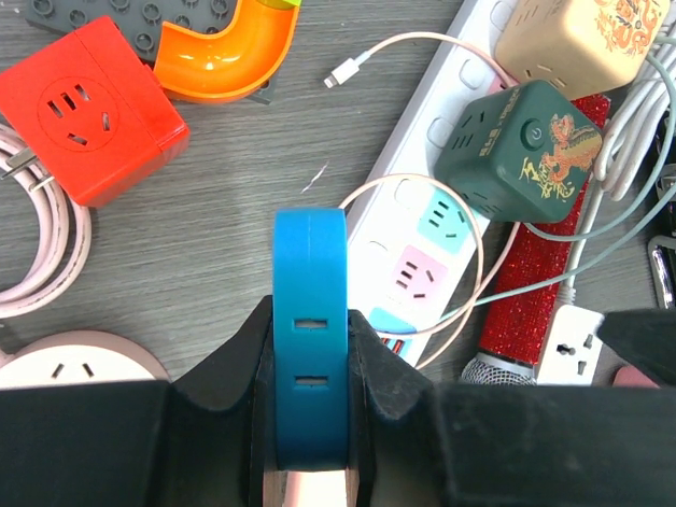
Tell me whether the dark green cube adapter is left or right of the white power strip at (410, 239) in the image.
Right.
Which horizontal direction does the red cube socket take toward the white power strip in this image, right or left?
Right.
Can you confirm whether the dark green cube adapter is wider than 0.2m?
No.
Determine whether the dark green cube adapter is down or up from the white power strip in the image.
Up.
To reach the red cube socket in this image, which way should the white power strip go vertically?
Up.
